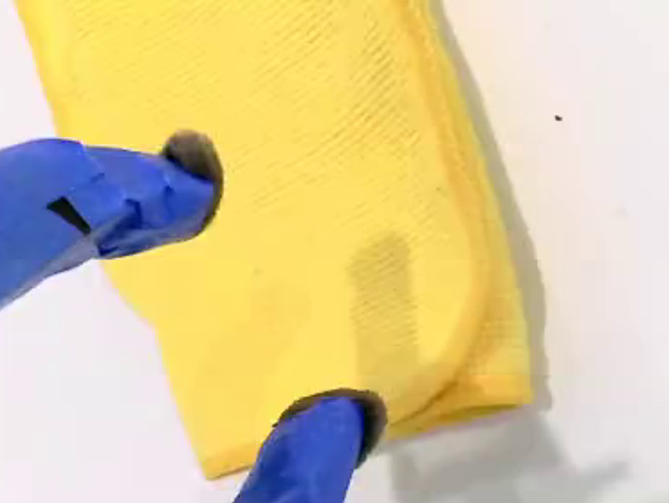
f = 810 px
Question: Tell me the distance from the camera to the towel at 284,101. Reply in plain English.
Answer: I'd estimate 19.3 cm.

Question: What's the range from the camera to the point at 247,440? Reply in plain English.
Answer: About 20.4 cm from the camera.

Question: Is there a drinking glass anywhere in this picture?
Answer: No, there is no drinking glass in the picture.

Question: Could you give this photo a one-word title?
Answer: Cloth

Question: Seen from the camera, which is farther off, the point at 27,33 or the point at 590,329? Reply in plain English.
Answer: The point at 27,33 is more distant.

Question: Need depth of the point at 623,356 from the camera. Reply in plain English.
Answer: Close to 16.0 cm.

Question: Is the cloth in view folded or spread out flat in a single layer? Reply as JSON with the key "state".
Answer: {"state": "folded"}

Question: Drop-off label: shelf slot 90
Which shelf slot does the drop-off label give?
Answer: Shelf slot 90

